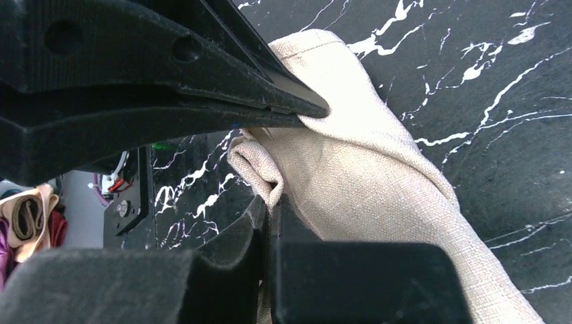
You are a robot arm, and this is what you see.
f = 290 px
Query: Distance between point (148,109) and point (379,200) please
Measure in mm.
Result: The distance is about 98 millimetres.
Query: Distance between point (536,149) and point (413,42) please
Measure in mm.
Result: The distance is about 78 millimetres.
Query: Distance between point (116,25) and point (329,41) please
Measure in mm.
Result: The distance is about 113 millimetres.
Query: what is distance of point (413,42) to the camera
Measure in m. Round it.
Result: Roughly 0.15 metres from the viewpoint.
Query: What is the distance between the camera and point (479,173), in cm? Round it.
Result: It's about 12 centimetres away.
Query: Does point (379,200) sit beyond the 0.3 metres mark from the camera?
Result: no
